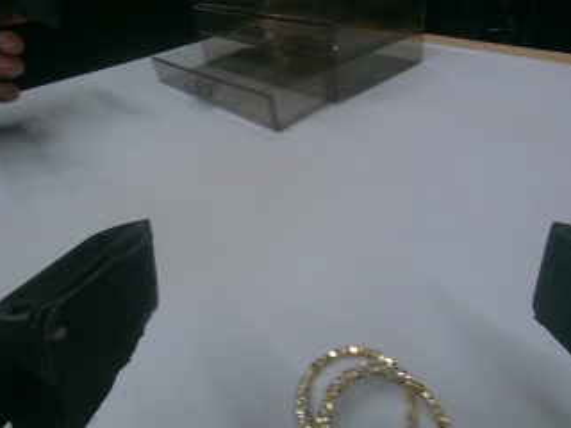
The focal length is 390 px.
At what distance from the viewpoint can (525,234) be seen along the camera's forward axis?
0.641 feet

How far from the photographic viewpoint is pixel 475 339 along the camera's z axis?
15.4 cm

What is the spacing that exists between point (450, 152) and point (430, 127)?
0.04 m

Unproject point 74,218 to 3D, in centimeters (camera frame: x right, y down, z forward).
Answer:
(-14.0, 0.3, 26.3)

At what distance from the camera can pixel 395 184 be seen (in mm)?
246

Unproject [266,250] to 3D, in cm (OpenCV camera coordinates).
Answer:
(-1.0, 2.0, 21.3)

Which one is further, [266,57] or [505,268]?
[266,57]

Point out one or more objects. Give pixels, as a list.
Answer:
- gold beaded bracelet (372, 389)

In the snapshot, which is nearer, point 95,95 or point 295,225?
point 295,225

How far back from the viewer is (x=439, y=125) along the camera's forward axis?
299mm

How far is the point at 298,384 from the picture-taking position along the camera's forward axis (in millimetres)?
150

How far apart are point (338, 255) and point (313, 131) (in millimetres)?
147

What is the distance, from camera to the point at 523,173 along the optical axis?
0.24m

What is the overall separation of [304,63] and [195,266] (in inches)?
9.25

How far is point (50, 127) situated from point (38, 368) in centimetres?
40.7

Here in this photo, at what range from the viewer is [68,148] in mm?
352

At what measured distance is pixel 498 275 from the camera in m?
0.18

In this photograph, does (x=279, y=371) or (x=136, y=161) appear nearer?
(x=279, y=371)
